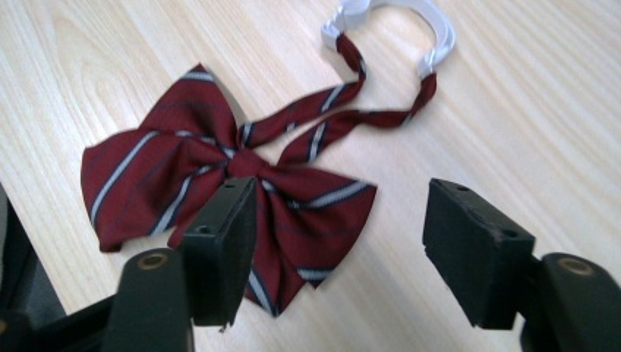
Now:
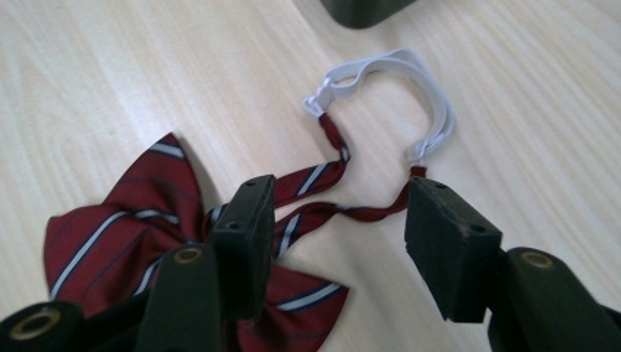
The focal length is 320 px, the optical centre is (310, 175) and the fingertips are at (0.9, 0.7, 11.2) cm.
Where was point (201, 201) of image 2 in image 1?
[233, 118]
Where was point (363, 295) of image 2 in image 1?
[390, 196]
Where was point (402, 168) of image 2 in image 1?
[414, 83]
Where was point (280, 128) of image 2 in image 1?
[299, 57]
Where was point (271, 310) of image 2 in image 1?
[303, 211]
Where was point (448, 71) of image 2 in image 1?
[444, 3]
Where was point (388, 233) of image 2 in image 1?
[407, 140]
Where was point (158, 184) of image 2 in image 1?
[189, 108]
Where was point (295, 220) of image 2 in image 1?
[321, 129]
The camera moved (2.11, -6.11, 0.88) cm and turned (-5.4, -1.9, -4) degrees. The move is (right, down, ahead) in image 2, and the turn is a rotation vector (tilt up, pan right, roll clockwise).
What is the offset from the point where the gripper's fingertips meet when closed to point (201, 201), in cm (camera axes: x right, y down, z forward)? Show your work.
Same point in image 1: (233, 118)
Lens distortion: small
With the camera's turn undone = (233, 118) rotated by (5.4, 1.9, 4) degrees = (248, 82)
Shift in y = 82 − 201 = -119 px
Pixels from centre = 82 − 175 = -93 px
Depth = (focal length × move down − pixels from centre × move ahead) ÷ shift = (320 × (-6.11) − (-93) × 0.88) ÷ (-119) = (-1955.2 − (-81.84)) ÷ (-119) = -1873.36 ÷ (-119) = 15.7 cm
Right of the camera = (x − centre x) × depth ÷ focal length = (201 − 310) × 15.7 ÷ 320 = -5.3 cm
Down from the camera = (y − centre y) × depth ÷ focal length = (201 − 175) × 15.7 ÷ 320 = 1.3 cm
From the fingertips = (right, down, depth) − fingertips = (-5.3, 1.3, 15.7) − (0.9, 0.7, 11.2) = (-6.2, 0.6, 4.5) cm
Between the fingers? no
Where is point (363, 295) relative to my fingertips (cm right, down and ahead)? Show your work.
Same point in image 1: (390, 196)
Lens distortion: small
With the camera's turn undone = (390, 196) rotated by (5.4, 1.9, 4) degrees = (401, 172)
Shift in y = 172 − 295 = -123 px
Pixels from centre = 172 − 175 = -3 px
Depth = (focal length × move down − pixels from centre × move ahead) ÷ shift = (320 × (-6.11) − (-3) × 0.88) ÷ (-123) = (-1955.2 − (-2.64)) ÷ (-123) = -1952.56 ÷ (-123) = 15.9 cm
Right of the camera = (x − centre x) × depth ÷ focal length = (363 − 310) × 15.9 ÷ 320 = 2.6 cm
Down from the camera = (y − centre y) × depth ÷ focal length = (295 − 175) × 15.9 ÷ 320 = 6.0 cm
From the fingertips = (right, down, depth) − fingertips = (2.6, 6.0, 15.9) − (0.9, 0.7, 11.2) = (1.7, 5.3, 4.7) cm
Between the fingers? no
